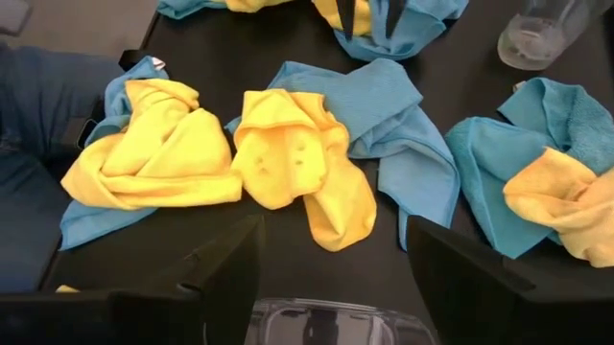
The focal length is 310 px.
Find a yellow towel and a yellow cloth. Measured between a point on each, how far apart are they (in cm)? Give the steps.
Yellow towel: at (559, 196), depth ≈ 34.9 cm
Yellow cloth: at (291, 162), depth ≈ 36.8 cm
Difference across the image ≈ 30.8 cm
Depth difference = 36.8 − 34.9 = 1.9 cm
Distance = √(difference across the image² + depth difference²) = √(30.8² + 1.9²) = 30.9 cm
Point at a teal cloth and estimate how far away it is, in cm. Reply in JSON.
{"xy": [561, 121], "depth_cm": 41.4}
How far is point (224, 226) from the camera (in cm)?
40.0
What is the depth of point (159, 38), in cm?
50.7
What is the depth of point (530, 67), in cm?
45.3
